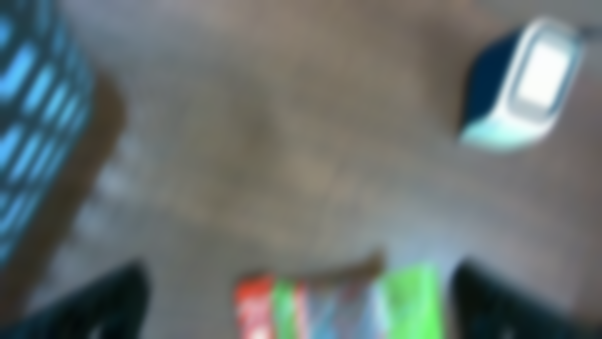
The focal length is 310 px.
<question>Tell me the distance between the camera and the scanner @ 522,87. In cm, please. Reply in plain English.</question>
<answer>The scanner @ 522,87 sits about 33.0 centimetres away.</answer>
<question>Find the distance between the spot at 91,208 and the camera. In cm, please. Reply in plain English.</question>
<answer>Maybe 25.9 centimetres.</answer>
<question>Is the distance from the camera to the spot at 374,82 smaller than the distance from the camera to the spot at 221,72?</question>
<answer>no</answer>
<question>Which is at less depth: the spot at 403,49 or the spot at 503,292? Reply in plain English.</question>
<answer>It looks like the spot at 503,292 is nearer.</answer>
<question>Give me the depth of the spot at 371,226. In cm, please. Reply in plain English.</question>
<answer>Somewhere near 33.6 centimetres.</answer>
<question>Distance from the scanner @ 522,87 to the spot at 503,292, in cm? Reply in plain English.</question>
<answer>I get 34.3 centimetres.</answer>
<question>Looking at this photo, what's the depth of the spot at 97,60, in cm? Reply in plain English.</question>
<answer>Close to 27.2 centimetres.</answer>
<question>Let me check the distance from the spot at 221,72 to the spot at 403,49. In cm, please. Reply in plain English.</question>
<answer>About 22.2 centimetres.</answer>
